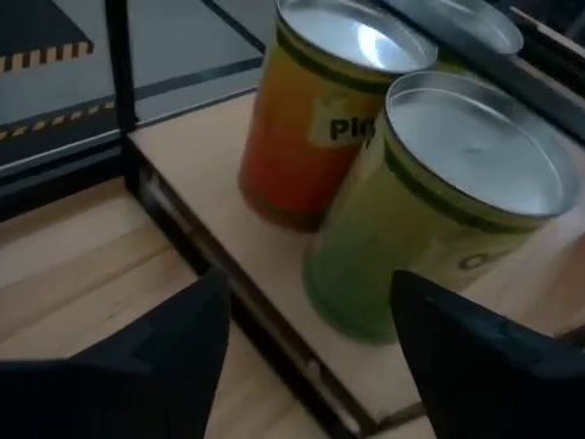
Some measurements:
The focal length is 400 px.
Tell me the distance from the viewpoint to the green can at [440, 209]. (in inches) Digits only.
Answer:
4.6
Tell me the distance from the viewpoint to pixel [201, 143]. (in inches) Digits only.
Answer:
9.0
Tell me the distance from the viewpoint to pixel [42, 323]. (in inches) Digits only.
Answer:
7.6
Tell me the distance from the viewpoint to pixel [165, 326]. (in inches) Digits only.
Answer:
2.8
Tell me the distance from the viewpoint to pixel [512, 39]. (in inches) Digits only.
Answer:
7.6
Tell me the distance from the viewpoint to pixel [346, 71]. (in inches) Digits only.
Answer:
5.5
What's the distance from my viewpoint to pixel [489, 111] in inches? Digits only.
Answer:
5.5
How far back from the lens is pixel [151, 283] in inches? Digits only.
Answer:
8.7
